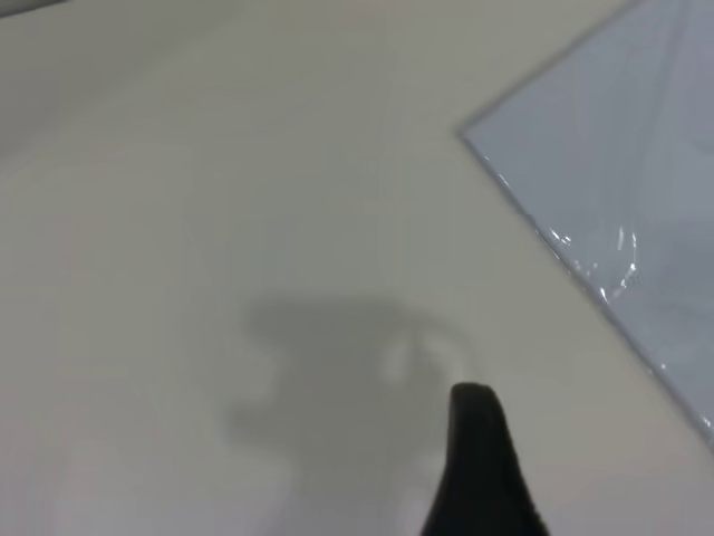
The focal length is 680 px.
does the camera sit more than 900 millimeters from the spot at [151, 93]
No
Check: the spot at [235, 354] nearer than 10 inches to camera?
No
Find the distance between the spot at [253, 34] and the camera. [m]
0.484 meters
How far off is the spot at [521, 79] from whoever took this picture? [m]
0.475 meters
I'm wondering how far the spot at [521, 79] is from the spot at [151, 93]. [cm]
25.7 centimeters
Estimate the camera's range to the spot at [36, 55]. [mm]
483 millimeters
